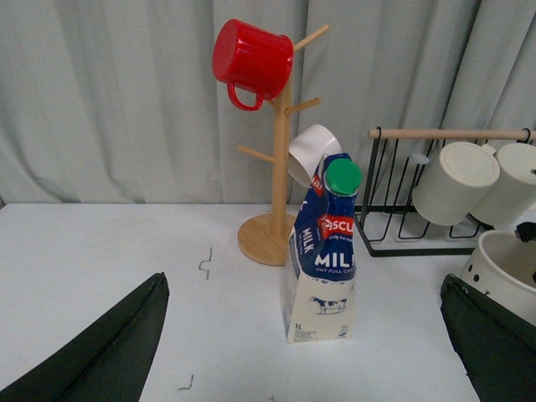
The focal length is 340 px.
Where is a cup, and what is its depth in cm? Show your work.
Pixel: (252, 58)
Endpoints: (236, 106), (262, 30)
Size in the image = √((262 − 236)² + (106 − 30)²) = 80 px
True size ≈ 8.2 cm
Distance = focal length × true size ÷ size in the image = 340 × 8.2 ÷ 80 = 34.8 cm
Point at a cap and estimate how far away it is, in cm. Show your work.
Pixel: (343, 173)
Endpoints: (343, 158), (343, 195)
Size in the image = 195 − 158 = 37 px
True size ≈ 3.3 cm
Distance = focal length × true size ÷ size in the image = 340 × 3.3 ÷ 37 = 30.3 cm
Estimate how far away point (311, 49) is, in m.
0.453
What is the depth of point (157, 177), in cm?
57.4
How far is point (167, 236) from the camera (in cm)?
54.4
